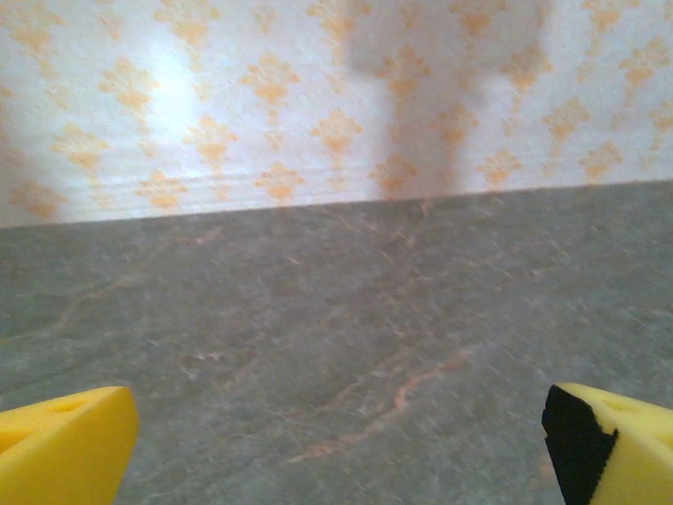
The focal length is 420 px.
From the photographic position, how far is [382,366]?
14.22 inches

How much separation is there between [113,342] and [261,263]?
0.532ft

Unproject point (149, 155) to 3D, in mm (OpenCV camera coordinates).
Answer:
(-213, -110, 468)

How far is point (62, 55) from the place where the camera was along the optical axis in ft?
1.29

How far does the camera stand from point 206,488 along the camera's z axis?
0.29m

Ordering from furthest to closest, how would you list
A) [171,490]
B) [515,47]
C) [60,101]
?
[515,47]
[60,101]
[171,490]

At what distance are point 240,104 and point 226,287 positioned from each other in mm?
197

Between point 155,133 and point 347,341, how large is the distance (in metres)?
0.31

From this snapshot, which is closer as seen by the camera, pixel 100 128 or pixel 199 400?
pixel 199 400

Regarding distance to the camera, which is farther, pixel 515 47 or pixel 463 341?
pixel 515 47

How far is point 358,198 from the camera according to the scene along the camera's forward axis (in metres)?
0.55

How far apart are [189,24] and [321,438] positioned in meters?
0.39

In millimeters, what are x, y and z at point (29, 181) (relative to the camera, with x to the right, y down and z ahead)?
(-352, -82, 467)

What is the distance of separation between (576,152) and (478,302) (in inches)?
11.16

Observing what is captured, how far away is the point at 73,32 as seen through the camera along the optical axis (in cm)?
38.1

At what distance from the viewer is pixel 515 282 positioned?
0.44 metres

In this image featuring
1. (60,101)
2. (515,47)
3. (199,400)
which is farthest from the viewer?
(515,47)

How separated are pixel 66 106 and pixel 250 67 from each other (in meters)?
0.20

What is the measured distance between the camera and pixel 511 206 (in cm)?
54.1

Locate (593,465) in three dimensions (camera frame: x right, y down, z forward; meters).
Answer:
(0.049, 0.040, 0.078)

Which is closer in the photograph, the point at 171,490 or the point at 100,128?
the point at 171,490

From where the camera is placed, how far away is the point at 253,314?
15.86 inches

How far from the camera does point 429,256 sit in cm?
46.7
